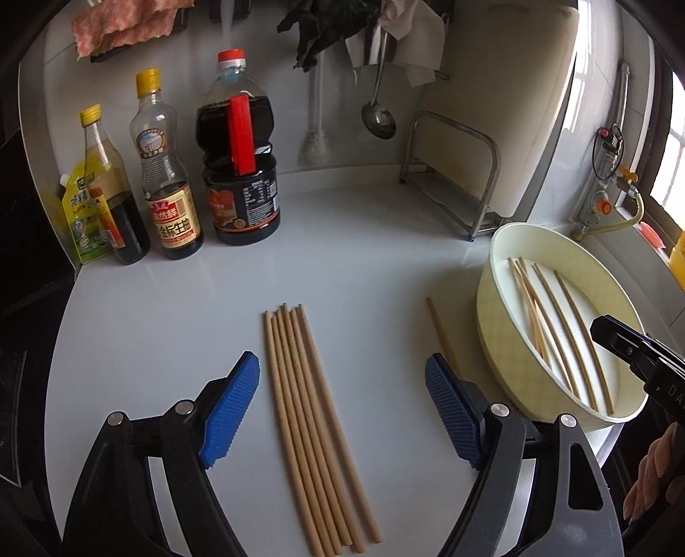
From the camera's viewpoint, the closer of the single chopstick near <441, 334> and the white counter near <364, 257> is the single chopstick.
Measured in 3D, the distance from the spot at <466, 471> to the spot at <521, 351> is 0.111 m.
From the viewpoint of this photo, the spot at <517, 314> is 0.251 m away.
The estimated depth of the spot at <466, 471> from the camera is 0.162 m.
The camera sees the spot at <235, 409> at a depth of 0.085 m.
The spot at <227, 347> is farther from the camera than the cream basin near <505, 342> by 0.045 m.
The camera sees the spot at <515, 174> at a depth of 0.276 m.
In this image, the depth of the spot at <521, 351> is roughly 0.167 m.
